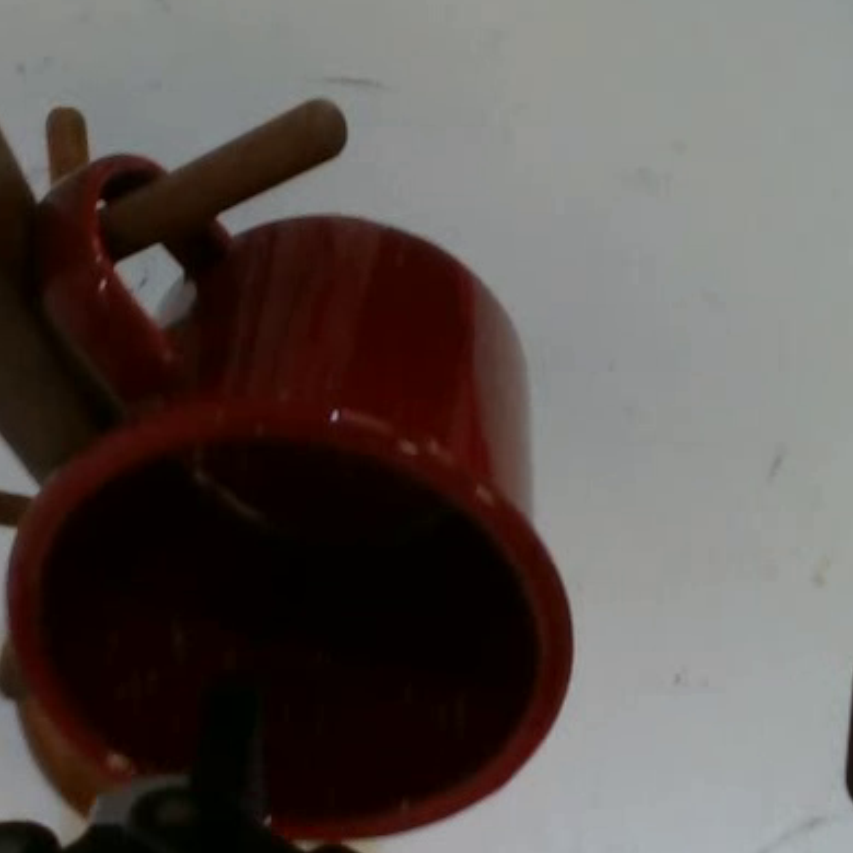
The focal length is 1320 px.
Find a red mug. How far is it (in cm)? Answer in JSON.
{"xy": [298, 521], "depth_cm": 33.9}
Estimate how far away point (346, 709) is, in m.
0.292
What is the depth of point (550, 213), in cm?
54.5
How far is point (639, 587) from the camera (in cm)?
47.8
